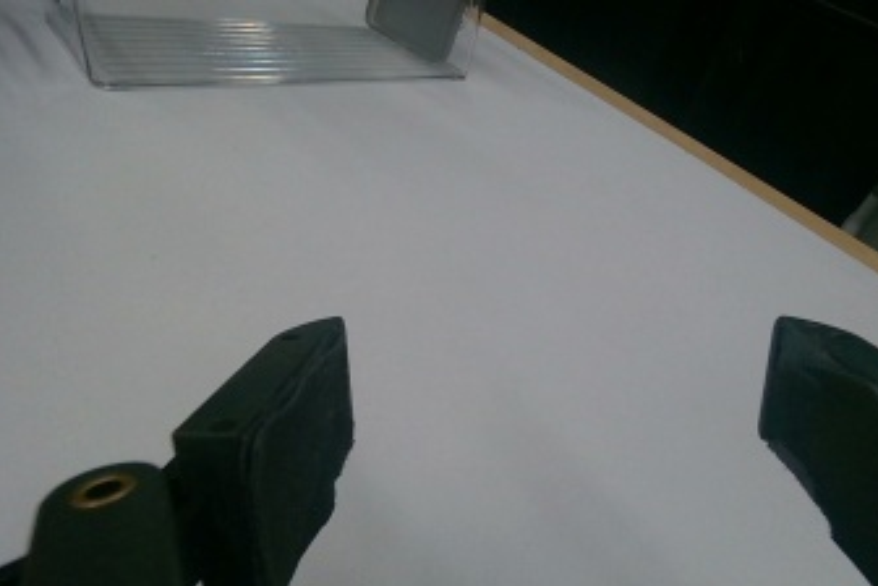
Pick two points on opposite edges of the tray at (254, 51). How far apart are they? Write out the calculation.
True span ≈ 25.3 cm
Opposite edges: (66, 44), (471, 44)
Apparent span = 471 - 66 = 405 px
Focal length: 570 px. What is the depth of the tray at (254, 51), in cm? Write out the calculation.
Depth = focal length · true span / apparent span = 570 · 25.3 / 405 = 35.6 cm
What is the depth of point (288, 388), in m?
0.073
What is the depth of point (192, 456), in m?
0.063
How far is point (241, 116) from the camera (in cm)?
30.6
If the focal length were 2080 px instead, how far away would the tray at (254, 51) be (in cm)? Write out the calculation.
Depth = focal length · true span / apparent span = 2080 · 25.3 / 405 = 129.9 cm
